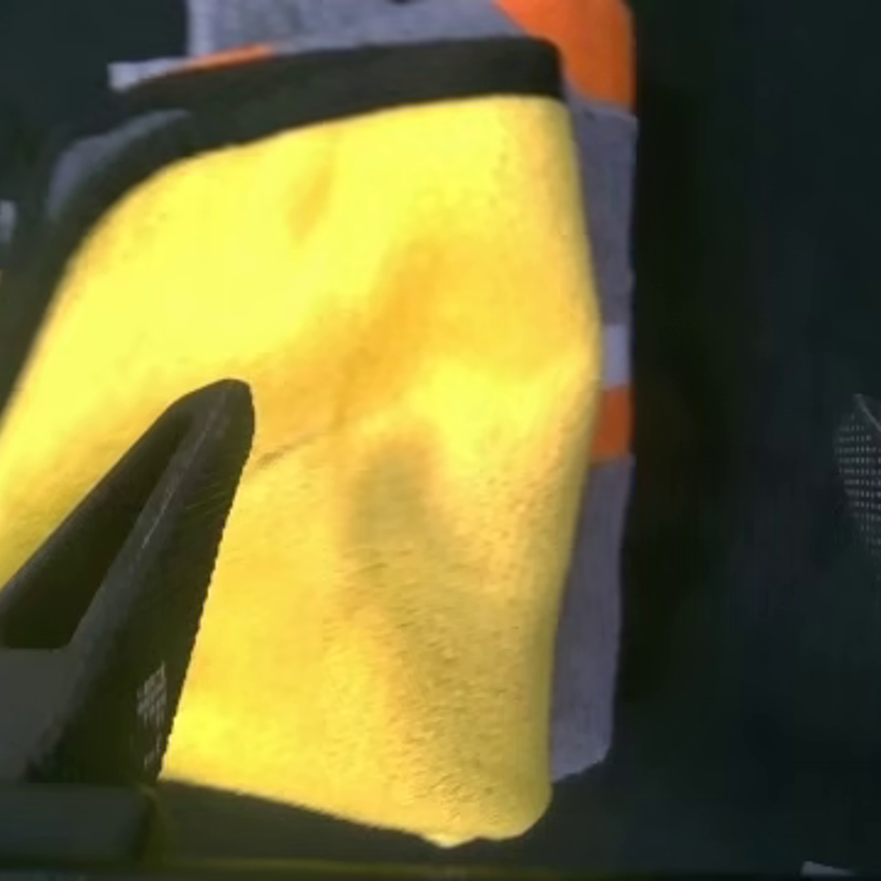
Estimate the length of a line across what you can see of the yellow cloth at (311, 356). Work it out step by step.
Physical size: about 14.5 cm
Opposite edges: (211, 784), (368, 115)
Apparent size = sqrt((368 - 211)^2 + (784 - 115)^2) = 687 px
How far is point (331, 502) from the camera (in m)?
0.156
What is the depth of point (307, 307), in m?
0.149
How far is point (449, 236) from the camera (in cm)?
14.7
